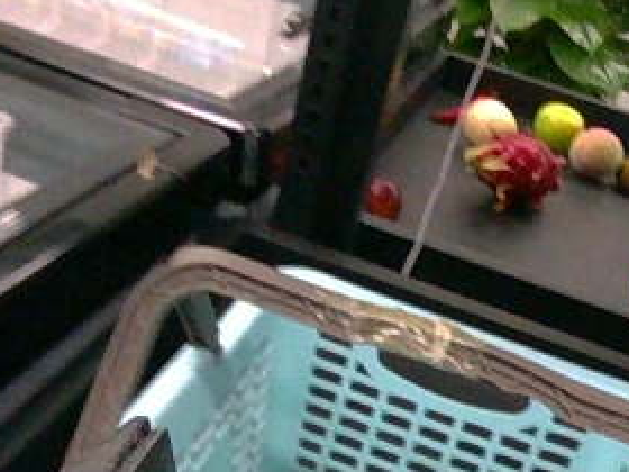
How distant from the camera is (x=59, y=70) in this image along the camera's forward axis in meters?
0.966

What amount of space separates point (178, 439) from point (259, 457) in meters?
0.141

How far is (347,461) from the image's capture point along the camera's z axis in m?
0.656

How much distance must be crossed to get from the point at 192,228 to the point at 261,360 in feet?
1.059

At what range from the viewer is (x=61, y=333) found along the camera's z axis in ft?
2.332

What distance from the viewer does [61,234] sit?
69.0cm

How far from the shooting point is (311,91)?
868 millimetres

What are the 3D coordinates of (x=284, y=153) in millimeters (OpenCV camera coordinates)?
(-30, -86, 967)

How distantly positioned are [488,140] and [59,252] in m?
0.858

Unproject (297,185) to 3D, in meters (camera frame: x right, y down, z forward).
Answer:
(-0.015, -0.050, 0.919)

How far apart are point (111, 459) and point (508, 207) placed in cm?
122.4

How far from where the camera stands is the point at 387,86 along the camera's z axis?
87.3cm

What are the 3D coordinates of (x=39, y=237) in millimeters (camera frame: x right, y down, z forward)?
(-197, 2, 684)

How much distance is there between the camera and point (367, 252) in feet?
3.288

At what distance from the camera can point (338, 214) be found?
3.082ft

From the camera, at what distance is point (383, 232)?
39.04 inches
